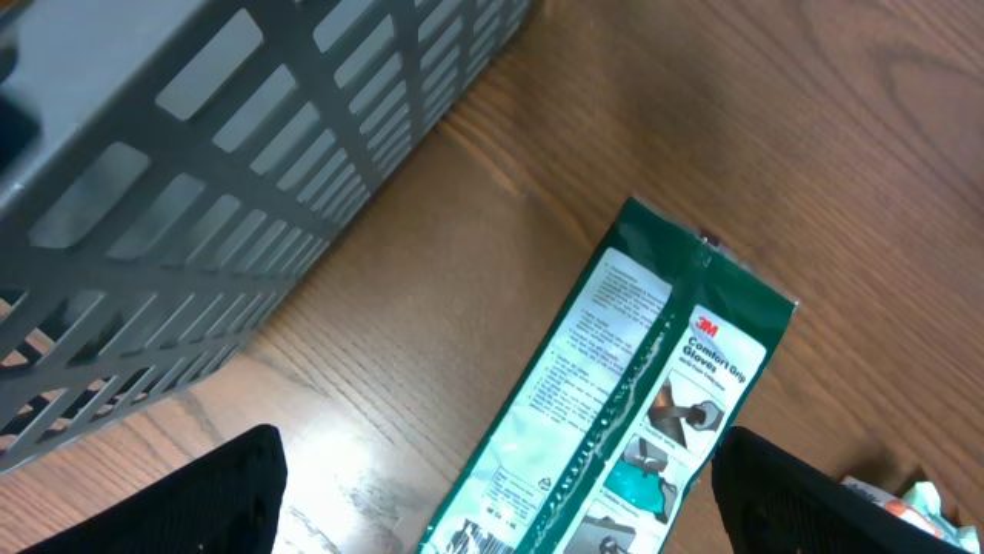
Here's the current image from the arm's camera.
Prompt: What would it take, sideways and vertically, for the arm to point at the basket at <186, 185>?
Response: left: 7.6 centimetres; up: 3.9 centimetres

Prompt: What forward distance along the gripper's axis separates the fingertips from the basket at <186, 185>?
Response: 5.0 centimetres

